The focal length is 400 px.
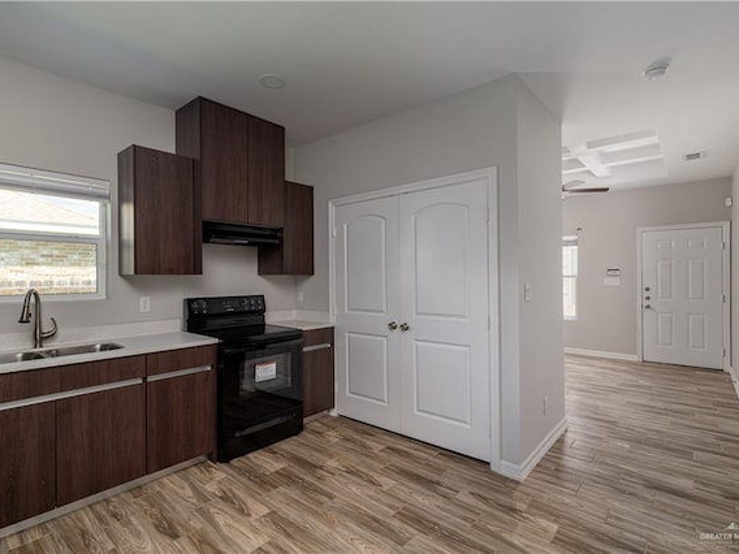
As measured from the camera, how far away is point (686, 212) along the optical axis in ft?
18.8

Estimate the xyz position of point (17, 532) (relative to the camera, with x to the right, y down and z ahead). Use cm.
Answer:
(-186, 135, 204)

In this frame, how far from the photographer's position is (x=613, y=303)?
621 cm

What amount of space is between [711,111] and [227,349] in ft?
14.0

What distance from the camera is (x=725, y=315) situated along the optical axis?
213 inches

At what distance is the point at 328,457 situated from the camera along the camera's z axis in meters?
2.92

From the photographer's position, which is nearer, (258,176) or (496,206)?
(496,206)

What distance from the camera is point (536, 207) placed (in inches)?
117

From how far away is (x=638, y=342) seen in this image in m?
6.02

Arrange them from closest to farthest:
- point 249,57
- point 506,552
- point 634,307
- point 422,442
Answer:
point 506,552 → point 249,57 → point 422,442 → point 634,307

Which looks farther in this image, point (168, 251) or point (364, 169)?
point (364, 169)

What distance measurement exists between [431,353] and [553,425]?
46.1 inches

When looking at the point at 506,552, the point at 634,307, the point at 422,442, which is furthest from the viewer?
the point at 634,307

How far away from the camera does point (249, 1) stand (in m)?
1.93

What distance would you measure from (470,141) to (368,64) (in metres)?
0.89

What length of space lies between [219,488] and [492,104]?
123 inches

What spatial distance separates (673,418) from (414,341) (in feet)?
8.64

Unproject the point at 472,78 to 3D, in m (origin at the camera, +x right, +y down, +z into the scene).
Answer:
(0.70, -1.35, 2.72)

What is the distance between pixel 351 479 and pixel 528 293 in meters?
1.75

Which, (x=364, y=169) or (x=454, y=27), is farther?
(x=364, y=169)

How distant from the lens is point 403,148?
3.25 metres

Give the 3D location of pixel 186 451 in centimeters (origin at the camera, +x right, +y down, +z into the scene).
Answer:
(-124, 118, 264)

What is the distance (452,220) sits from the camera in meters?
2.98
